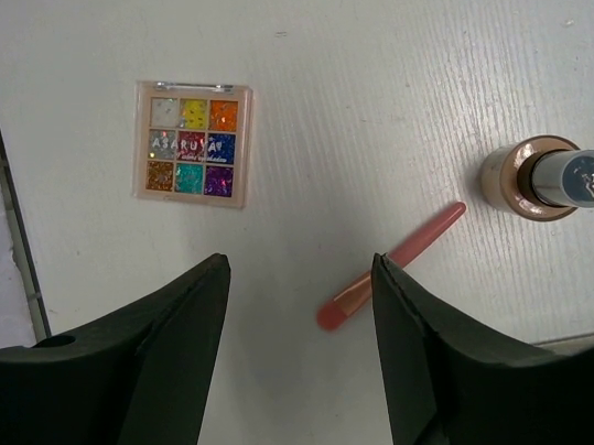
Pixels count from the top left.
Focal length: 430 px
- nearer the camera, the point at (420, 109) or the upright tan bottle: The upright tan bottle
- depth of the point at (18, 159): 296 mm
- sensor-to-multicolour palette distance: 261 mm
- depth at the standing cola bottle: Standing cola bottle not found
